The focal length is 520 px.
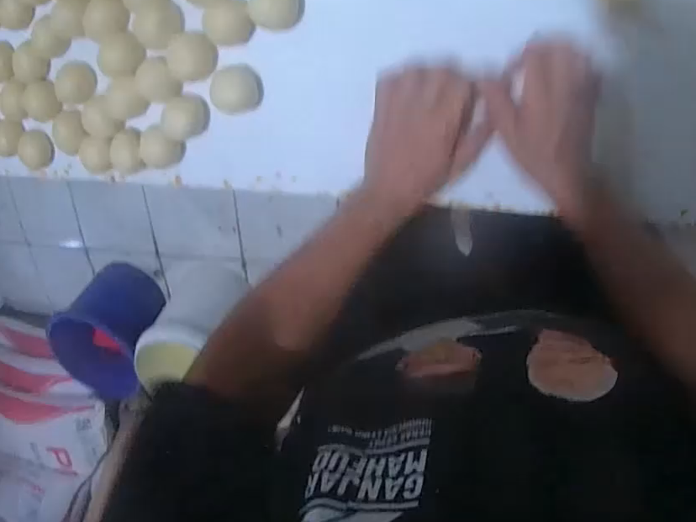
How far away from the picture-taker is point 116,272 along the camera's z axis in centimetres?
166.2

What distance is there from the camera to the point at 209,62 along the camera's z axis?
460 mm

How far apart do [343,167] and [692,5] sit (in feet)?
1.234

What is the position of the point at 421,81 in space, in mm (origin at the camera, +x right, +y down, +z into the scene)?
(58, -149, 409)

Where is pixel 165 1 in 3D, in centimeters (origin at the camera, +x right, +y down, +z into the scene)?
(-18.2, -23.1, 41.6)

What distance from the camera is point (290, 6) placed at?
41.7 cm

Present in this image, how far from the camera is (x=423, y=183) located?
44.0cm

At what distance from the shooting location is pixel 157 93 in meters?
0.482

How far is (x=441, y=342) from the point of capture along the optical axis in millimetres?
362

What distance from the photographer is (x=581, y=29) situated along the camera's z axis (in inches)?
15.34

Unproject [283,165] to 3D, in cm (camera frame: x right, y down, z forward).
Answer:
(-6.7, -9.5, 51.5)

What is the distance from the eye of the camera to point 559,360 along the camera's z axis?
307 millimetres

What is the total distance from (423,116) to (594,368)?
24.4cm

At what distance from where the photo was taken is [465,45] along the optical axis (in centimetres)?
41.3
